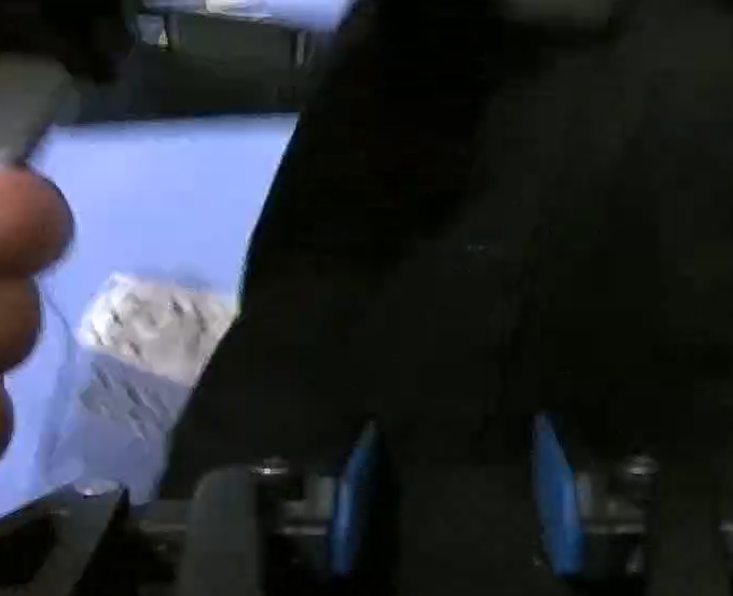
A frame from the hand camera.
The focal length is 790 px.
- What's the depth to pixel (x=630, y=496)?
- 0.094 m
- What's the depth to pixel (x=316, y=522)?
- 0.093 m
- What's the depth to pixel (x=207, y=567)?
- 0.074 m
